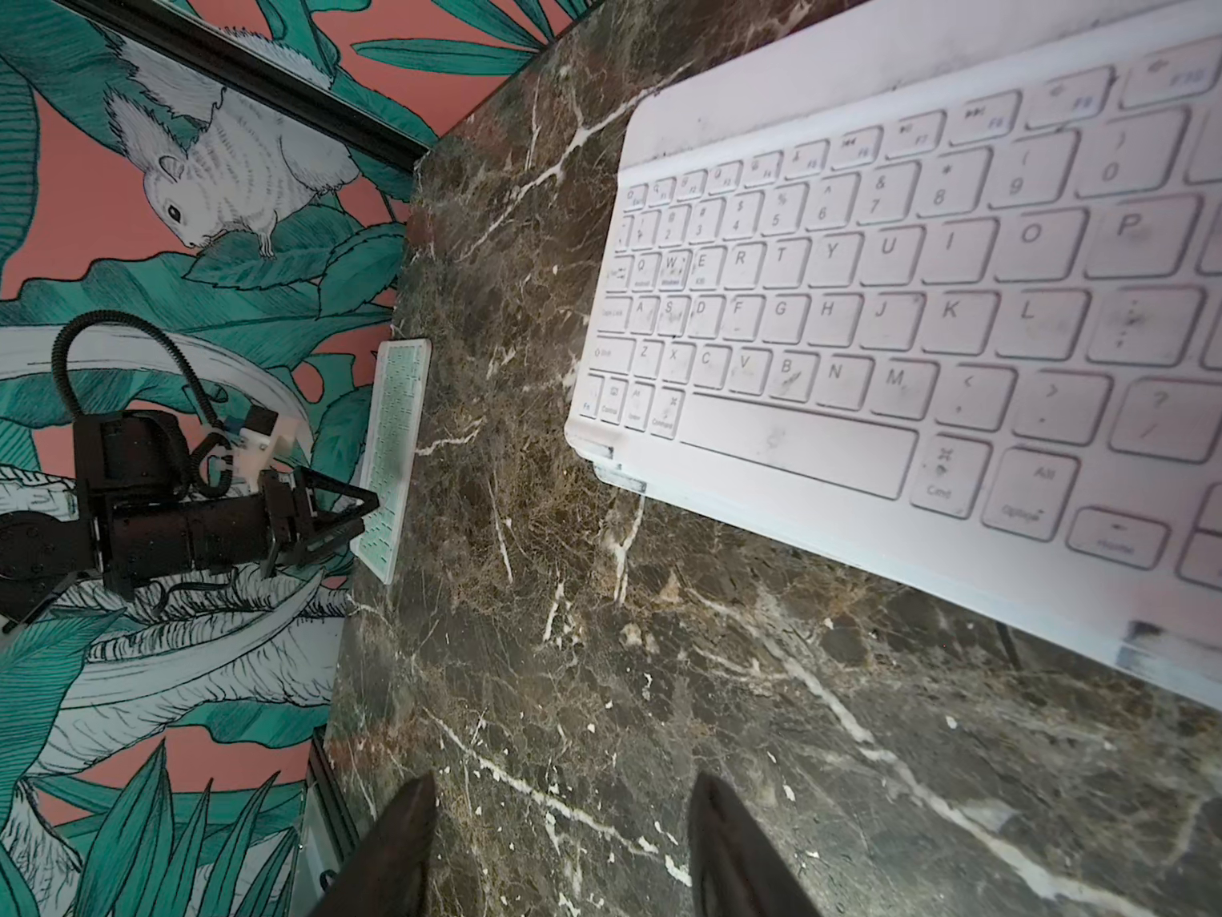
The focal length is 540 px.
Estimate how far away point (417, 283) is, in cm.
60.2
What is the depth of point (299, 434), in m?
0.670
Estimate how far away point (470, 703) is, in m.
0.412
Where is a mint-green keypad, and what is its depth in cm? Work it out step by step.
Pixel: (399, 433)
Edges: (367, 566), (405, 340)
Apparent size = sqrt((405 - 367)**2 + (566 - 340)**2) = 229 px
Actual size ~ 24.2 cm
Depth = focal length * actual size / apparent size = 540 * 24.2 / 229 = 57.1 cm
